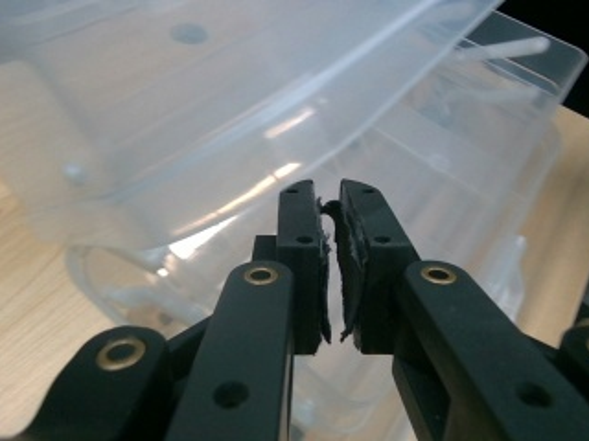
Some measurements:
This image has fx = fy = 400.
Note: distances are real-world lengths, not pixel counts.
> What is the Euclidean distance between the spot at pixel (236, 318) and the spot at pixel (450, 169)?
39.1 cm.
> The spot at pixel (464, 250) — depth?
35.4 cm.
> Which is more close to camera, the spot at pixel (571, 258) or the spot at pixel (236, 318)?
The spot at pixel (236, 318).
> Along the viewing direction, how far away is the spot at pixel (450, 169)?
41.1 cm.
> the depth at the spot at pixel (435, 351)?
6.4 cm.
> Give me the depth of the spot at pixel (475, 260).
34.9 cm.
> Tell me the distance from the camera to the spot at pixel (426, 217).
37.0 cm.
